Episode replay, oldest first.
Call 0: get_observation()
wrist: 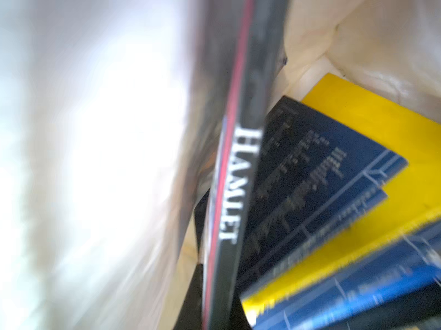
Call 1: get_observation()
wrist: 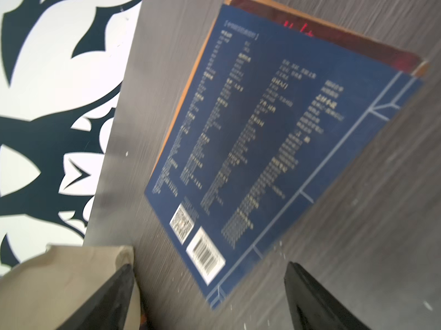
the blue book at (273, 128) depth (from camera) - 14.7 centimeters
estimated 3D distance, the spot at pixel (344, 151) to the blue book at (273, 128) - 5.0 centimeters
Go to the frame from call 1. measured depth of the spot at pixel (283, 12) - 14.6 centimeters
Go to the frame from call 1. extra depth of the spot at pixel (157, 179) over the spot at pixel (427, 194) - 16.8 centimeters
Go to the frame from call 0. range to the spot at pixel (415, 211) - 11.3 centimeters
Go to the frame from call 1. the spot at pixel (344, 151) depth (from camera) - 11.7 centimeters
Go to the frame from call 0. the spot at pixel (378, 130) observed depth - 14.9 centimeters
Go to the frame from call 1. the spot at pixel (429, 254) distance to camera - 9.4 centimeters
